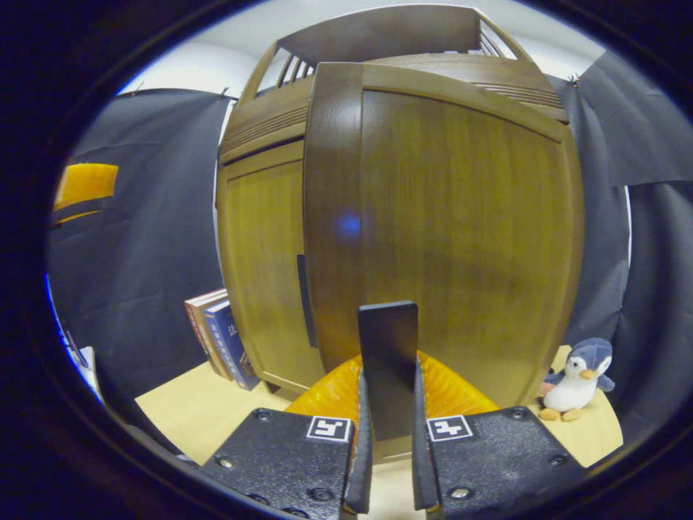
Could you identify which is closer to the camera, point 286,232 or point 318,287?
point 318,287

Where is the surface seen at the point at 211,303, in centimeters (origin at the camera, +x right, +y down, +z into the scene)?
(-35.2, 12.0, 51.1)

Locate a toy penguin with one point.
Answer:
(576, 380)

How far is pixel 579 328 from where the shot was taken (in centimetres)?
57.2

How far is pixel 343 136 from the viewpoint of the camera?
135mm

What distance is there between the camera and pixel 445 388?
0.084 metres

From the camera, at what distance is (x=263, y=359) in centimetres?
44.3

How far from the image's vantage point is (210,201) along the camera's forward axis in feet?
3.370

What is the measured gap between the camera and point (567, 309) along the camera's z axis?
18.5 cm

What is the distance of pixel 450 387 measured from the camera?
8.3 centimetres

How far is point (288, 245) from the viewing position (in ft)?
1.083

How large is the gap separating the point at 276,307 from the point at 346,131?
0.322 metres

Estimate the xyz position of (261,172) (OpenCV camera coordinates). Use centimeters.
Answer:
(-14.0, -15.5, 32.7)

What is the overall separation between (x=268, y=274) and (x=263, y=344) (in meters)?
0.185

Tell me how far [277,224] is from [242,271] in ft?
0.424

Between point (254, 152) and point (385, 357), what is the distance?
0.385 metres

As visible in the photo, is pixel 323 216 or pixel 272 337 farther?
pixel 272 337

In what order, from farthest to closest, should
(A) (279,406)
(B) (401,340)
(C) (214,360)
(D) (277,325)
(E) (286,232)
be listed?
(C) (214,360) → (A) (279,406) → (D) (277,325) → (E) (286,232) → (B) (401,340)
